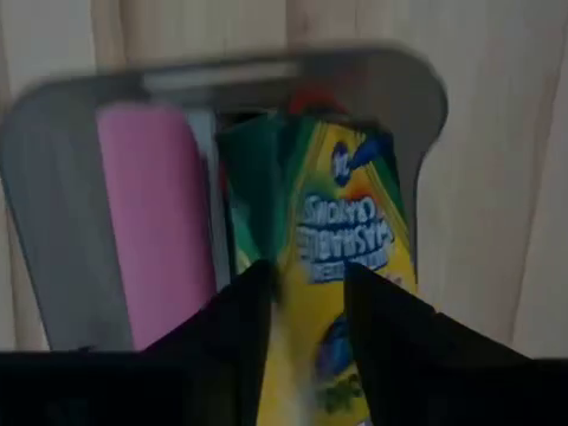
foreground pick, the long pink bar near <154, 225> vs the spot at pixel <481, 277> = long pink bar near <154, 225>
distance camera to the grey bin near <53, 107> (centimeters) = 18.8
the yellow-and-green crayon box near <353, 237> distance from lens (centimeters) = 11.8
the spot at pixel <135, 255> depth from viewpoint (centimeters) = 11.8
